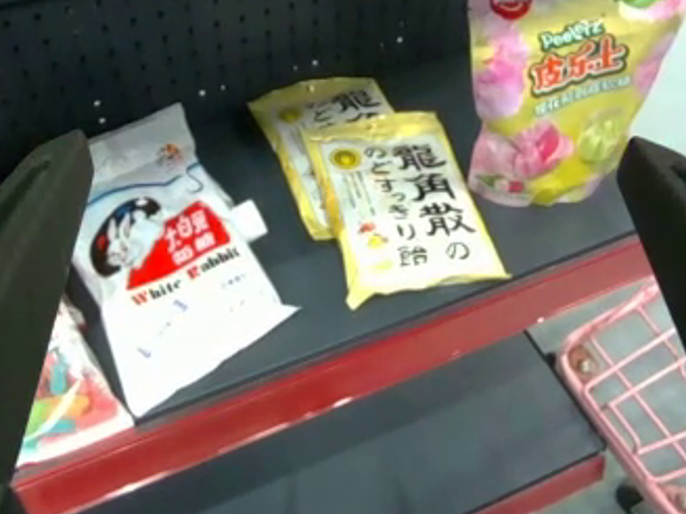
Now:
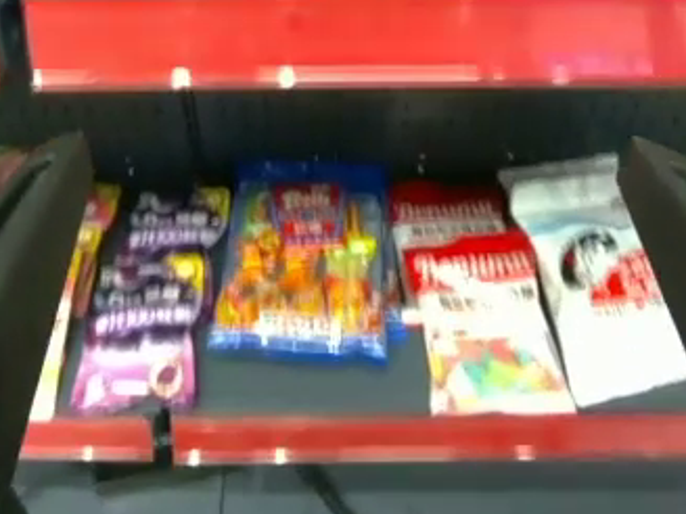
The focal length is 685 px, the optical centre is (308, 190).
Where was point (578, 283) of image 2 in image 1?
[112, 267]
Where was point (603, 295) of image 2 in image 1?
[144, 273]
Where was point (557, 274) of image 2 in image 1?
[89, 264]
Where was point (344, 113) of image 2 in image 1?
out of view
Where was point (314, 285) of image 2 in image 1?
out of view
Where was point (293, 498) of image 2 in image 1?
out of view
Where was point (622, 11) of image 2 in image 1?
out of view
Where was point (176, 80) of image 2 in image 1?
out of view
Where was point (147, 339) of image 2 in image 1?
out of view
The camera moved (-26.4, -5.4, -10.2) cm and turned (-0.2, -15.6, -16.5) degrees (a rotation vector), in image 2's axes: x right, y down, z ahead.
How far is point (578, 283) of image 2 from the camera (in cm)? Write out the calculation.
In image 1: (112, 267)
Lens distortion: small
Without the rotation = (112, 267) rotated by (0.2, 15.6, 16.5) degrees = (288, 231)
Shift in x = 288 - 578 = -290 px
Pixels from centre = 288 - 308 = -20 px
Depth = (focal length * move right - pixels from centre * move ahead) / shift = (685 * (-26.4) - (-20) * (-10.2)) / (-290) = (-18084 - 204) / (-290) = -18288 / (-290) = 63.1 cm
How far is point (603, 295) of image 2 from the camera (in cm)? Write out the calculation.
In image 1: (144, 273)
Lens distortion: small
Without the rotation = (144, 273) rotated by (0.2, 15.6, 16.5) degrees = (315, 246)
Shift in x = 315 - 603 = -288 px
Pixels from centre = 315 - 308 = 7 px
Depth = (focal length * move right - pixels from centre * move ahead) / shift = (685 * (-26.4) - 7 * (-10.2)) / (-288) = (-18084 - (-71.4)) / (-288) = -18012.6 / (-288) = 62.5 cm
